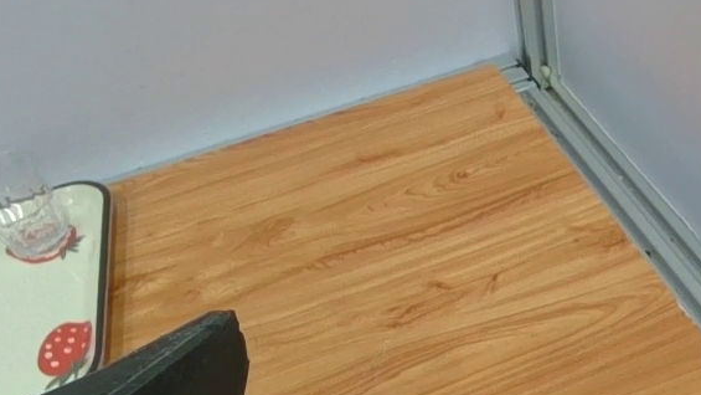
What distance is pixel (687, 342) from the camera at?
Options: 471 mm | 101 mm | 218 mm | 1018 mm
471 mm
How far away does pixel (235, 65) sit from the point where this was shot?
Options: 369 mm | 1556 mm | 758 mm
758 mm
Now find how far pixel (135, 8) is from pixel (364, 364).
Options: 3316 mm | 375 mm | 1603 mm | 775 mm
375 mm
